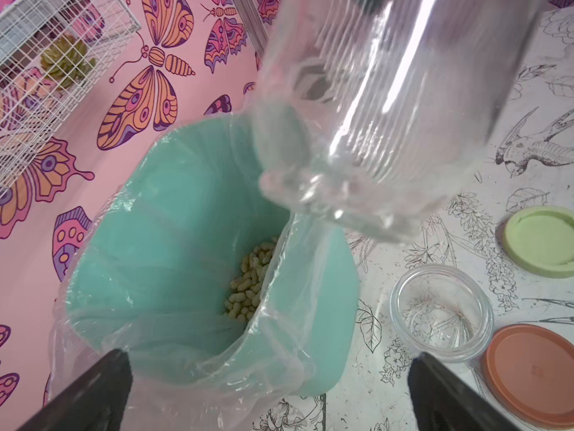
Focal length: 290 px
Looking at the brown lid at 539,374 and the pale green lid at 553,243, the one closer to the robot's fingers is the brown lid.
